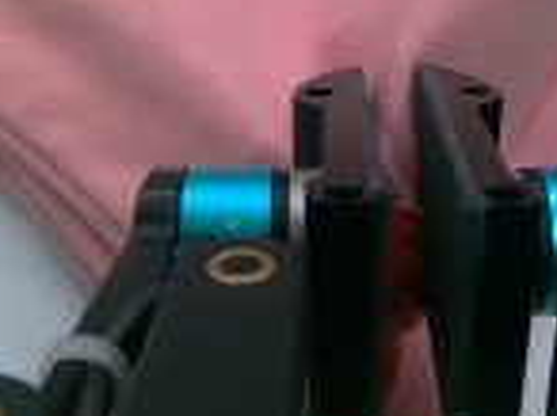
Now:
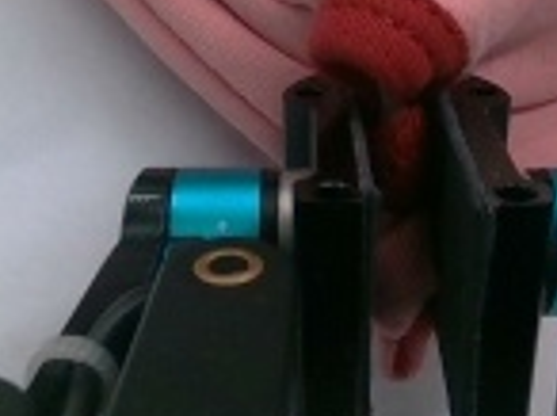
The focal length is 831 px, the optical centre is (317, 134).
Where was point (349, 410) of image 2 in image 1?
on the gripper
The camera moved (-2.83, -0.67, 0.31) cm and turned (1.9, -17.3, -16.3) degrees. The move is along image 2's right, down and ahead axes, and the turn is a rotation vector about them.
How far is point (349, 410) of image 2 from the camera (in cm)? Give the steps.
In image 1: it moves with the camera, so can't triangulate
Depth by eye: about 8.4 cm
